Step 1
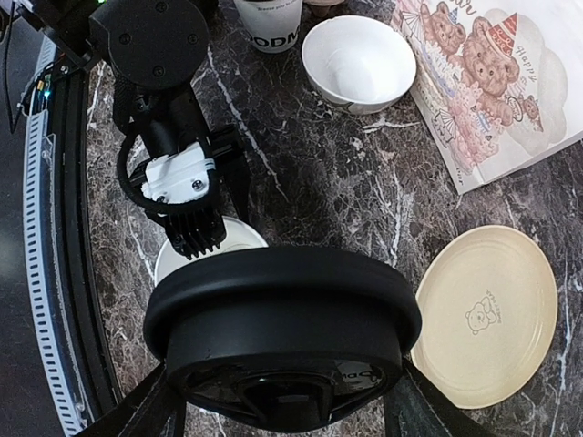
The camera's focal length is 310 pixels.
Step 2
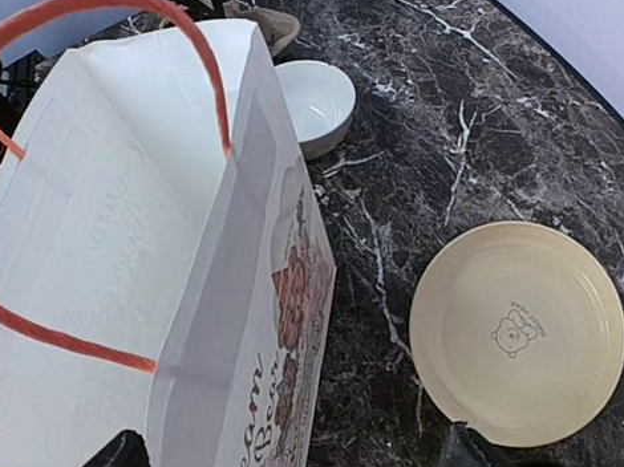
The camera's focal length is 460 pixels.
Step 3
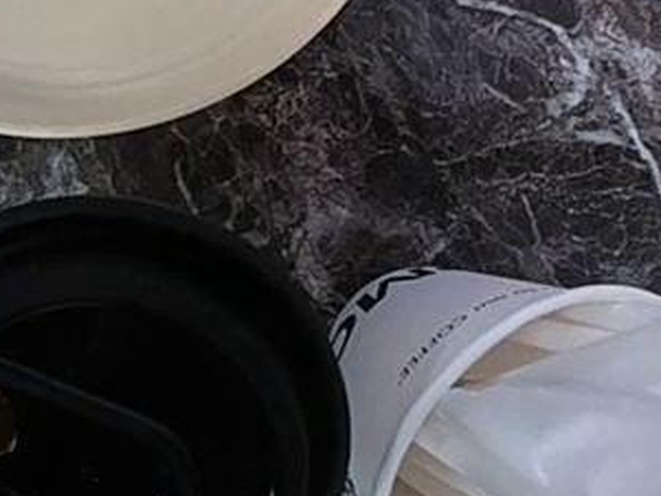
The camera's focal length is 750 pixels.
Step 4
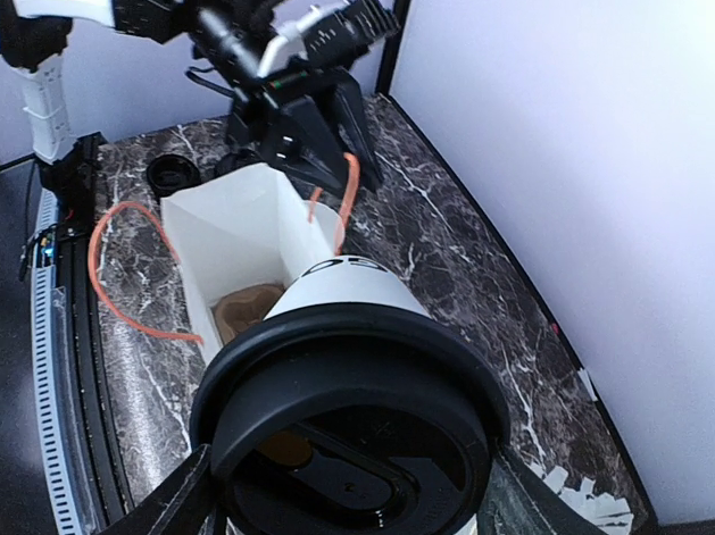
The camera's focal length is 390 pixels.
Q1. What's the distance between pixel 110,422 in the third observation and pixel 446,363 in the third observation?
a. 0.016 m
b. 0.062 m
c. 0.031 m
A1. b

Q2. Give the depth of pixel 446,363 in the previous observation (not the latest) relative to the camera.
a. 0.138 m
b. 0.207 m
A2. a

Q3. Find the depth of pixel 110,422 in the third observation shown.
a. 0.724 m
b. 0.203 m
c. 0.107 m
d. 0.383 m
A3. c

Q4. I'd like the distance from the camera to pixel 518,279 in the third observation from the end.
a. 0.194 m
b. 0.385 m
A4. b

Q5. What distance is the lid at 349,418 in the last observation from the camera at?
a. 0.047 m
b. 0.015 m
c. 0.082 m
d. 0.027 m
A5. c

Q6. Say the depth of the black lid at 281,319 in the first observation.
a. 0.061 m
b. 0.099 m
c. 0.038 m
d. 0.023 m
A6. a

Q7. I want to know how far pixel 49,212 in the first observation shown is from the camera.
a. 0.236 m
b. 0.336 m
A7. b

